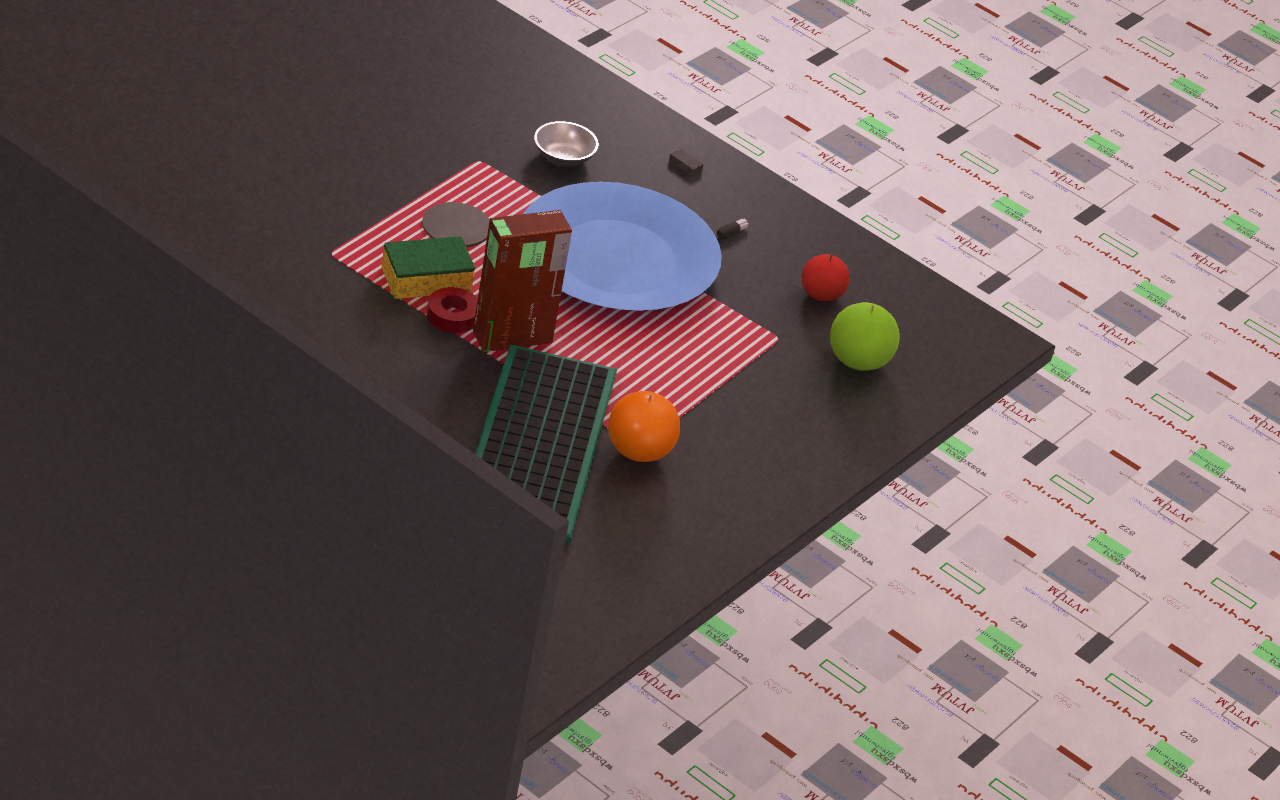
camera to the block seen at (686, 162) distance pls
Roughly is fine. Say it as you would aloud. three hundred seventy-two centimetres
Estimate depth: the box seen at (521, 280). Roughly is fine. Say it as you would aloud. three hundred thirty-three centimetres
How far from the camera would you say the surface at (568, 394) is? Roughly is fine. Say it as you would aloud. three hundred thirty-three centimetres
Please give distance of the block seen at (686, 162) from the sponge seen at (427, 266). Roughly is fine. Say it as you would aloud. forty-six centimetres
How far is the surface at (552, 150) to the keyboard seen at (547, 425)? Roughly is fine. Say it as you would aloud. fifty-six centimetres
How much distance separates the camera from the sponge seen at (427, 266)? Roughly is fine. Say it as you would aloud. three hundred forty-three centimetres
what depth is the keyboard seen at (547, 425) at
Roughly is fine. Say it as you would aloud. three hundred twenty-eight centimetres
